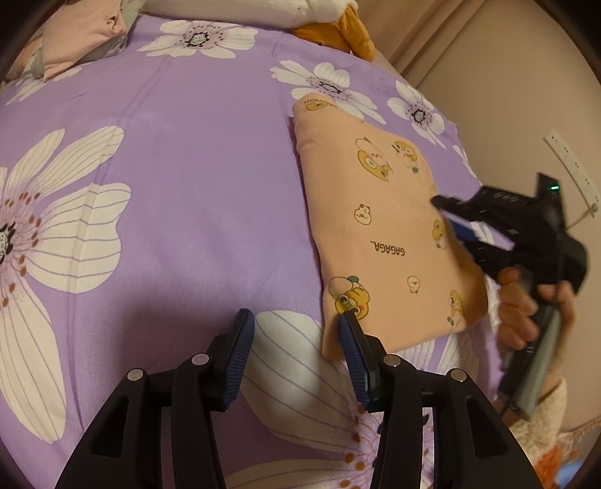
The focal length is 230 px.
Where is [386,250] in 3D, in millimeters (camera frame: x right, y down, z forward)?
(57, -5, 144)

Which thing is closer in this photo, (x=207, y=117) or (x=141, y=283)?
(x=141, y=283)

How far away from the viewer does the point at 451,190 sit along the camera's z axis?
0.34 metres

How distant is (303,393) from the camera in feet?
0.33

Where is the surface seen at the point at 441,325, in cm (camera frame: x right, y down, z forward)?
(10.7, 5.1, 14.6)

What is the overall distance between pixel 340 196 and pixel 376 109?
39.8cm

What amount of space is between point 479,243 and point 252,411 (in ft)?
0.84

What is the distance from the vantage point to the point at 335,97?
32.9 centimetres

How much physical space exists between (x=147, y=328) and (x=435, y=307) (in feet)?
0.60

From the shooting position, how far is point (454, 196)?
33.8 cm

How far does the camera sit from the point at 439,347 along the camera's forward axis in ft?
0.50

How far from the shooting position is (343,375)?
11.3 cm

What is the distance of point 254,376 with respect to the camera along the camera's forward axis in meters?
0.10

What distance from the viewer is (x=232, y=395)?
0.07 m

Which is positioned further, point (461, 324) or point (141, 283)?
point (461, 324)

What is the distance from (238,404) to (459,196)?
1.540 ft

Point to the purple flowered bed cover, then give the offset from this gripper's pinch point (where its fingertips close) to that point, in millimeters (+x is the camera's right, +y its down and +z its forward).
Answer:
[180,196], offset (-73, -73, -4)

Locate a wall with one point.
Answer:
(506, 94)

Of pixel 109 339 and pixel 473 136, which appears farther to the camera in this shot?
pixel 473 136
